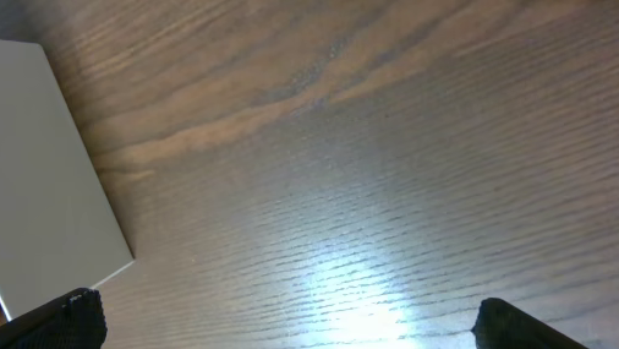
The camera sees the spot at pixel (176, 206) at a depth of 292 mm.
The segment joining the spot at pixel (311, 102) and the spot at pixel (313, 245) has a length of 96 mm.
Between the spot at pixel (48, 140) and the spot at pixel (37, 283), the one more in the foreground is the spot at pixel (37, 283).
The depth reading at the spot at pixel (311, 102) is 251 mm.
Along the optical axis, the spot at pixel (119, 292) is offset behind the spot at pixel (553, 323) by 83 mm.
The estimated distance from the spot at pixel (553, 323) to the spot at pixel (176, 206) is 258 mm.
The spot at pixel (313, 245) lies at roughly 271 mm from the camera.
